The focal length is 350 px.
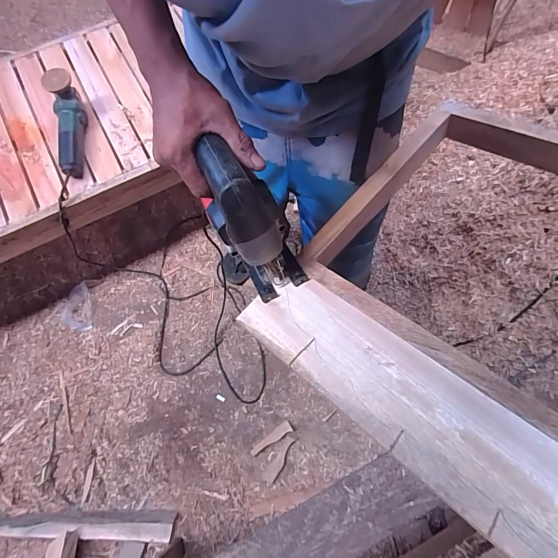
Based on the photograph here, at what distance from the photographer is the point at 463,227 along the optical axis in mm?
1035

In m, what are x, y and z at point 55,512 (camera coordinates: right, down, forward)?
(-0.573, 0.595, 0.917)

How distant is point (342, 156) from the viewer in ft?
1.679

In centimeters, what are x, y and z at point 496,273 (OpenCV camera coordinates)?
(60.0, -1.7, 99.0)

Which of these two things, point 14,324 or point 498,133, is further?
point 14,324

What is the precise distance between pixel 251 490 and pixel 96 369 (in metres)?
0.594

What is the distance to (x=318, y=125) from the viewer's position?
51.9cm

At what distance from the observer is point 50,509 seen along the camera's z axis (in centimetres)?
92.1

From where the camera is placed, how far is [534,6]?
1.540 meters

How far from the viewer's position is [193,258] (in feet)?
4.067

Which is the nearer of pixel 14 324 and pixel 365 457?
pixel 365 457

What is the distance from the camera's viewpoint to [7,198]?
0.895m

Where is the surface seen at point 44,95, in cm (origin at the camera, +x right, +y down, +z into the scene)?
(-69.9, -54.8, 101.0)

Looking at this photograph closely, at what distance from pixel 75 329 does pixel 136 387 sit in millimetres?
296

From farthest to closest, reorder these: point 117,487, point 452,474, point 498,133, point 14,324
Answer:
point 14,324 → point 117,487 → point 498,133 → point 452,474

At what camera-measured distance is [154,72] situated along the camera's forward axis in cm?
33.9

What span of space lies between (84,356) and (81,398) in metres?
0.125

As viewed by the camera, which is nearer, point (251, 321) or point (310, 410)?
point (251, 321)

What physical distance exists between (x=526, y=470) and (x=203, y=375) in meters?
0.909

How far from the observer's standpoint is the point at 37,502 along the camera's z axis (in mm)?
933

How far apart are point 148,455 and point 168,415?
11.3 cm

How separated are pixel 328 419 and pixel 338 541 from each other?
1.341 ft

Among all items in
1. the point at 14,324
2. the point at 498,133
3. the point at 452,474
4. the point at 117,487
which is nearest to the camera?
the point at 452,474
